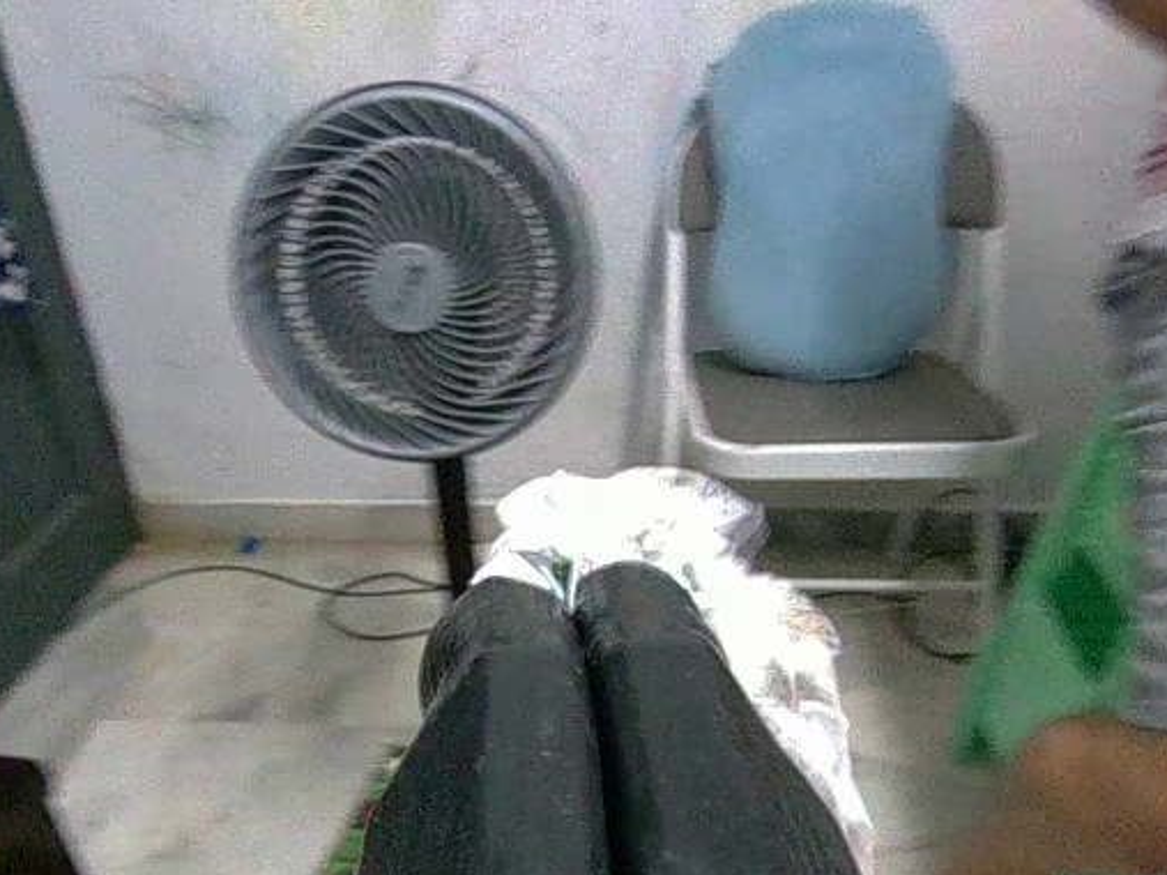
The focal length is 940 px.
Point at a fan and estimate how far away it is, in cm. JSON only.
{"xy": [417, 259], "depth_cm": 62.3}
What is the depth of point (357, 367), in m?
0.66
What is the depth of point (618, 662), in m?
0.07
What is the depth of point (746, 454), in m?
1.00
